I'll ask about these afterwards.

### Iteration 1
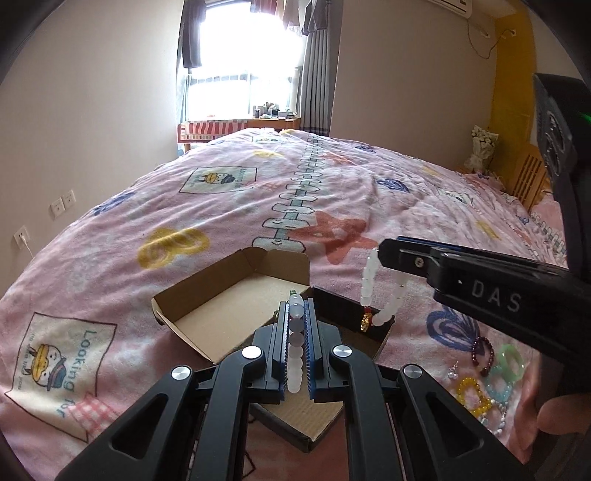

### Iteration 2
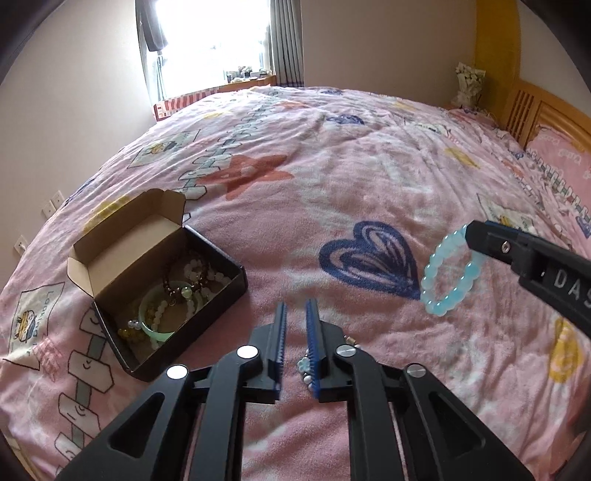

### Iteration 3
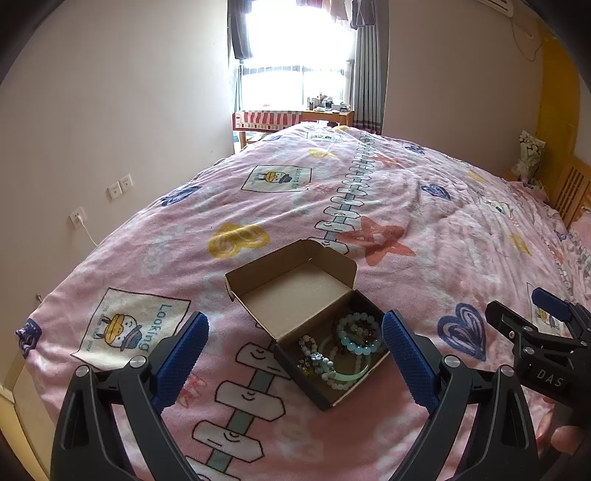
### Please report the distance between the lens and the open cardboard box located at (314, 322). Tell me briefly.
Roughly 11.6 inches from the viewpoint.

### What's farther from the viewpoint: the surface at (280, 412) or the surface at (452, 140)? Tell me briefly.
The surface at (452, 140).

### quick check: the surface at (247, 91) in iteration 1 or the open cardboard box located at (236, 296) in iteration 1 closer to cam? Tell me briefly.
The open cardboard box located at (236, 296) in iteration 1 is closer to the camera.

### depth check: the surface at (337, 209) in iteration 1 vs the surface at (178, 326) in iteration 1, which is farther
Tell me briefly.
I think the surface at (337, 209) in iteration 1.

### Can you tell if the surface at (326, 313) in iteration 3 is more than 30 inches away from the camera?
no

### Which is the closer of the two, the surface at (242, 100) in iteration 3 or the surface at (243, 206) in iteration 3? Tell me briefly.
The surface at (243, 206) in iteration 3, by the look of it.

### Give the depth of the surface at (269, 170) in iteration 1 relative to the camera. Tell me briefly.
About 25.1 inches.

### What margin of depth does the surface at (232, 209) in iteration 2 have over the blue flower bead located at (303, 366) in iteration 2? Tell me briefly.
It's 5.0 inches deeper.

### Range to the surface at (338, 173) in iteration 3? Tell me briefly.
Close to 27.5 inches.

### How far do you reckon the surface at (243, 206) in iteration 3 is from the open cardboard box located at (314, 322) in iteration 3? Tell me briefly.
14.1 inches or so.

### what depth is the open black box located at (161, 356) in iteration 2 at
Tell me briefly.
Looks like 6.3 inches.

